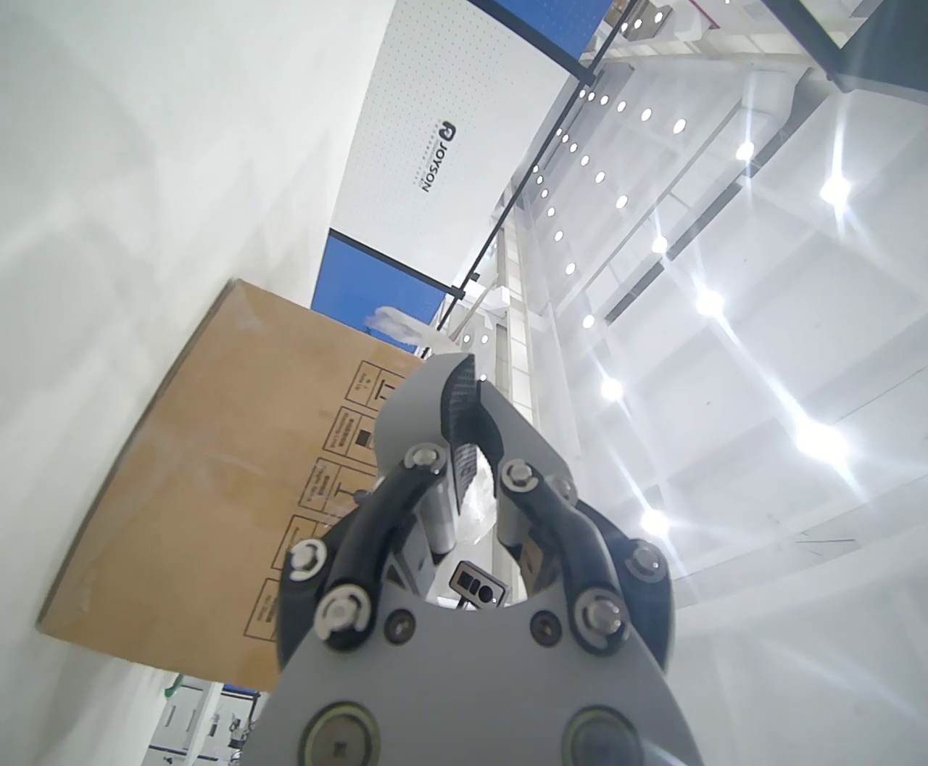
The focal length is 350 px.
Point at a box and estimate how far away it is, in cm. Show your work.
Pixel: (249, 450)
Edge pixels: (149, 664), (319, 315)
Span in pixels = sqrt((319 - 149)^2 + (664 - 315)^2) = 388 px
Actual span: about 24.3 cm
Depth = focal length * actual span / span in pixels = 350 * 24.3 / 388 = 21.9 cm
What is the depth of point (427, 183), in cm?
210.9
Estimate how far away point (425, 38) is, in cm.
163.8
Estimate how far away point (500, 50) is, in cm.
165.3
